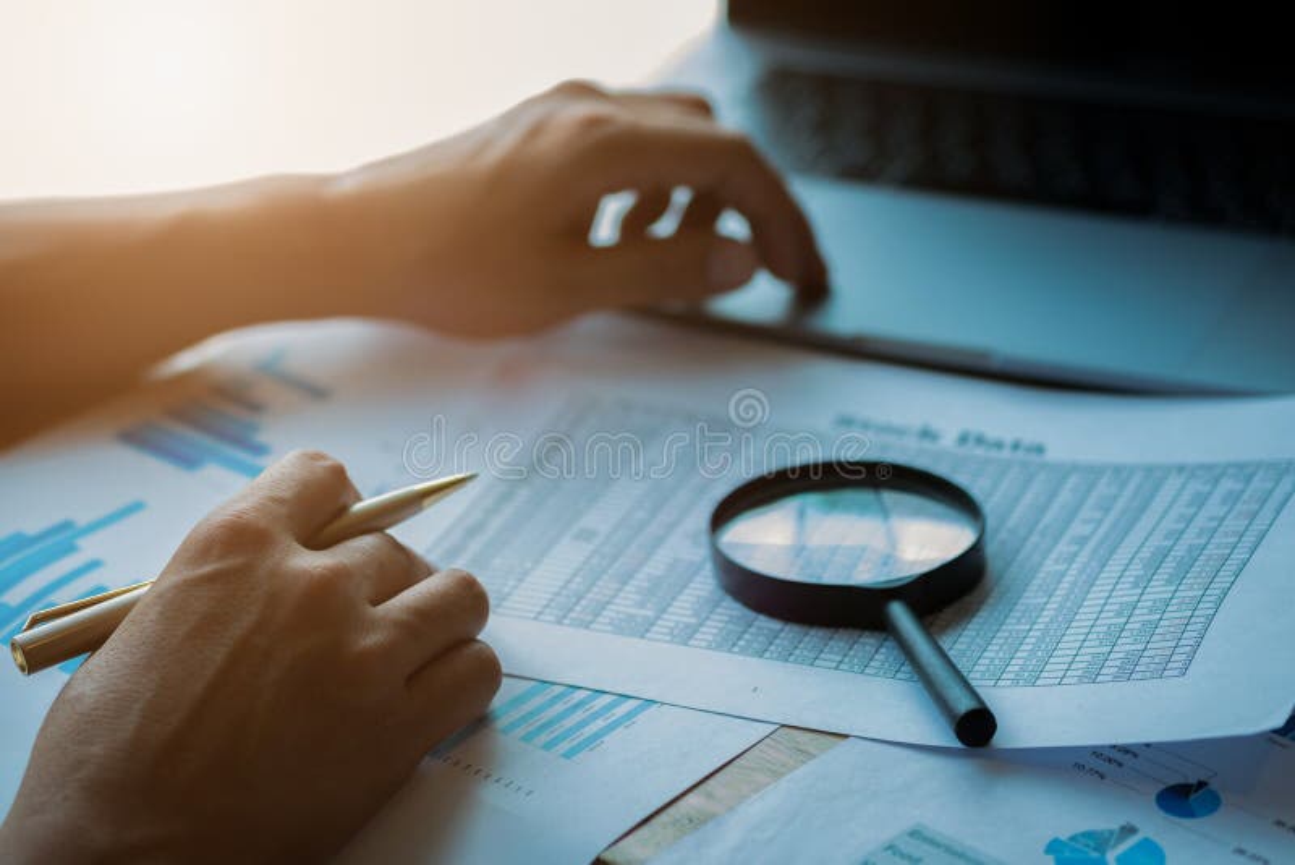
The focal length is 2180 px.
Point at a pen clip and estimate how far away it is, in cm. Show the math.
Pixel: (78, 605)
Edge pixels: (20, 632), (151, 580)
Span in pixels = sqrt((151 - 20)^2 + (632 - 580)^2) = 141 px
Physical span ≈ 3.7 cm
Depth = focal length * physical span / span in pixels = 2180 * 3.7 / 141 = 57.2 cm
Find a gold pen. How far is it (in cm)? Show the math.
Pixel: (117, 603)
Edge pixels: (10, 651), (473, 477)
Span in pixels = sqrt((473 - 10)^2 + (651 - 477)^2) = 495 px
Physical span ≈ 12.8 cm
Depth = focal length * physical span / span in pixels = 2180 * 12.8 / 495 = 56.4 cm
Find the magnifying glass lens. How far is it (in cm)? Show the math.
Pixel: (849, 535)
Edge pixels: (716, 538), (978, 532)
Span in pixels = sqrt((978 - 716)^2 + (538 - 532)^2) = 262 px
Physical span ≈ 7.3 cm
Depth = focal length * physical span / span in pixels = 2180 * 7.3 / 262 = 60.7 cm
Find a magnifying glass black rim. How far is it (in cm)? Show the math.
Pixel: (831, 593)
Edge pixels: (711, 548), (983, 548)
Span in pixels = 983 - 711 = 272 px
Physical span ≈ 7.3 cm
Depth = focal length * physical span / span in pixels = 2180 * 7.3 / 272 = 58.5 cm
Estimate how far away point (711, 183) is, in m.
0.771
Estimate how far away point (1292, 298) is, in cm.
74.4
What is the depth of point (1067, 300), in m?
0.754
